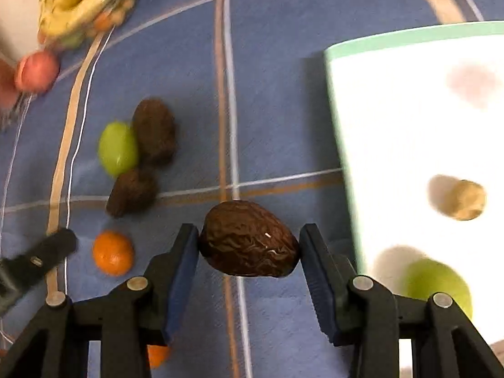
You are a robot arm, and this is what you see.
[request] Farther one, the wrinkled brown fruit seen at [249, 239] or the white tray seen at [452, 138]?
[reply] white tray
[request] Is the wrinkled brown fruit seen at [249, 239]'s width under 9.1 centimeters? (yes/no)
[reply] yes
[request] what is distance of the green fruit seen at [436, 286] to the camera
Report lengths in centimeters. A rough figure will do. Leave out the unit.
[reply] 10
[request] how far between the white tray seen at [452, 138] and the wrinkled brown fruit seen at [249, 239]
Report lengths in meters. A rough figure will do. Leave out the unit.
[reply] 0.15
